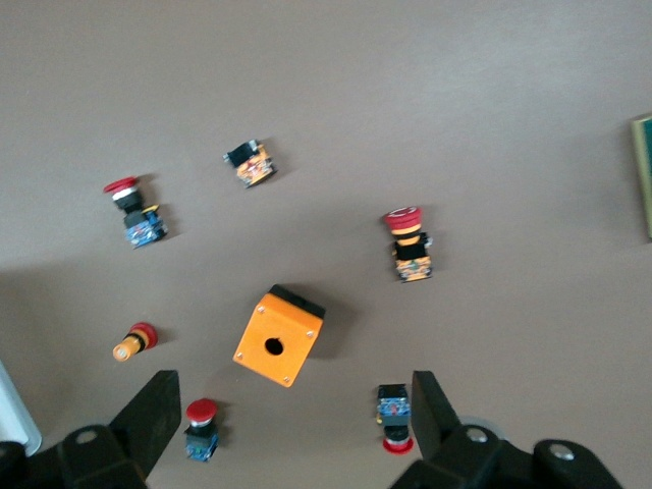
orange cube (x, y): (278, 335)
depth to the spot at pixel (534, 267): 42.5 cm.
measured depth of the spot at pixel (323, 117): 41.8 cm.
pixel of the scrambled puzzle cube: Not in this picture.
